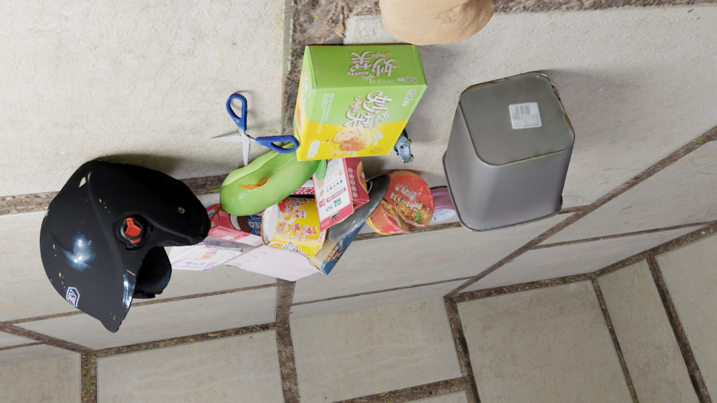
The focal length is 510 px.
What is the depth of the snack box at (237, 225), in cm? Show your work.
Opposite edges: (206, 210), (261, 222)
Real size ≈ 12.8 cm
Size in the image = sqrt((261 - 206)^2 + (222 - 210)^2) = 56 px
Depth = focal length * real size / size in the image = 510 * 12.8 / 56 = 116.6 cm
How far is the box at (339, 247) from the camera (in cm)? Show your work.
Opposite edges: (365, 221), (324, 273)
Real size ≈ 16.2 cm
Size in the image = sqrt((365 - 324)^2 + (273 - 221)^2) = 66 px
Depth = focal length * real size / size in the image = 510 * 16.2 / 66 = 125.2 cm
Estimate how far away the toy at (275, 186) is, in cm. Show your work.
Opposite edges: (224, 210), (319, 160)
Real size ≈ 18.7 cm
Size in the image = sqrt((319 - 224)^2 + (210 - 160)^2) = 107 px
Depth = focal length * real size / size in the image = 510 * 18.7 / 107 = 89.1 cm
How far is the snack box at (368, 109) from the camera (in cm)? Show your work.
Opposite edges: (298, 88), (427, 88)
Real size ≈ 18.9 cm
Size in the image = 427 - 298 = 129 px
Depth = focal length * real size / size in the image = 510 * 18.9 / 129 = 74.7 cm
